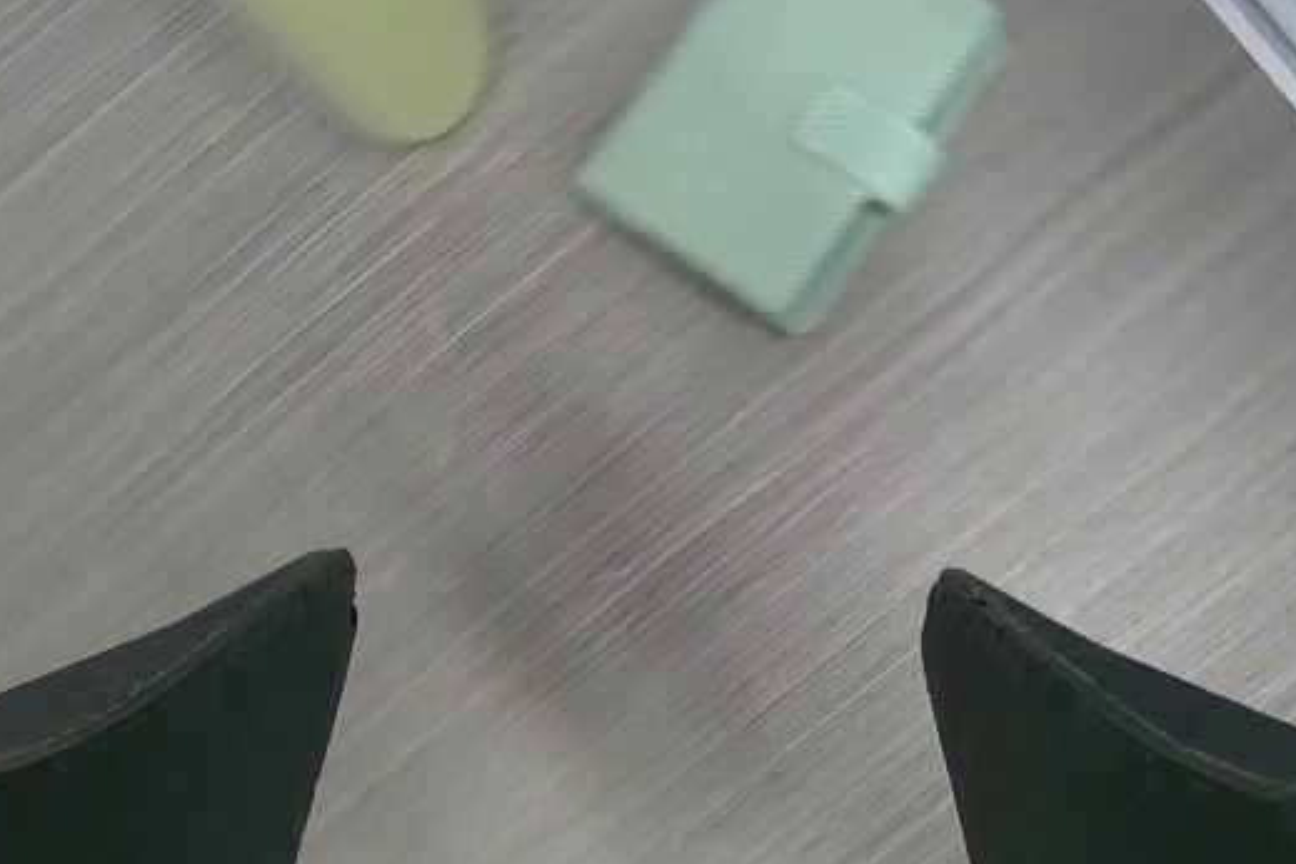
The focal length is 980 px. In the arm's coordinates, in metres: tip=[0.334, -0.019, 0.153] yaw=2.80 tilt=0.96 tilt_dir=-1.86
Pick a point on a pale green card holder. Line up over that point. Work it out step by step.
Pale green card holder: at (800, 111)
Spot straight below the gripper: (681, 573)
Error right in the image ≈ 0.033 m
Error up in the image ≈ 0.127 m
Image right, in the arm's axes = (cos(yaw), sin(yaw)) = (cos(2.80), sin(2.80)) = (-0.942, 0.335)
Image up, in the arm's axes = (-sin(yaw), cos(yaw)) = (-0.335, -0.942)
Move = error right × image right + error up × image up = 0.033 × (-0.942, 0.335) + 0.127 × (-0.335, -0.942) = (-0.074, -0.109) m
Goal = tip + move = (0.334, -0.019) + (-0.074, -0.109) = (0.260, -0.128) m
Distance to move = √((-0.074)² + (-0.109)²) = 0.132 m
Lined up to begin with (within 0.02 m)? 0.132 ≥ 0.02, so no
